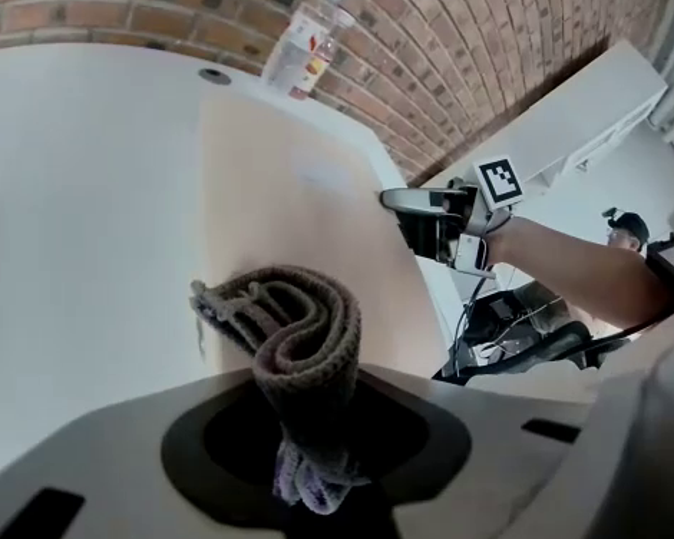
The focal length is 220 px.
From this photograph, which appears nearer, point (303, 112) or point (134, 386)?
point (134, 386)

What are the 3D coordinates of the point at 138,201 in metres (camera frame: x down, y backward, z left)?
(-0.060, -0.141, 0.174)

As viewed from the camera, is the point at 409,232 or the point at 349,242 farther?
the point at 409,232

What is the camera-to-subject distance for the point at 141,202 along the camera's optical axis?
0.467 feet

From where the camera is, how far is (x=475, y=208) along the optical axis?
23.8 cm

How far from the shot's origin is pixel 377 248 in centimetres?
23.4

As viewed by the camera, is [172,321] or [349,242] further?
[349,242]

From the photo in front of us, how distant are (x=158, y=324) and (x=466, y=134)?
1.20 metres

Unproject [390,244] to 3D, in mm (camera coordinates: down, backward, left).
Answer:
(-29, -255, -64)

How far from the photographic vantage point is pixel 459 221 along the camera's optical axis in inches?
10.45

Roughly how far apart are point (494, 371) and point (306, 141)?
0.91 meters

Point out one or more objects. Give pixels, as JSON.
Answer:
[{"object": "folded grey-brown knitted cloth", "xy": [297, 331]}]

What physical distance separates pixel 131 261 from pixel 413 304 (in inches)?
10.73

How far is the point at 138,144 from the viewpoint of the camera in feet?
0.49

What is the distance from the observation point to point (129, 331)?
111 mm

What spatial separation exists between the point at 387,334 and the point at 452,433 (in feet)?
0.48

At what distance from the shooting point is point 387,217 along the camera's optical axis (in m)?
0.28

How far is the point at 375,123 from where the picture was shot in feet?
2.05
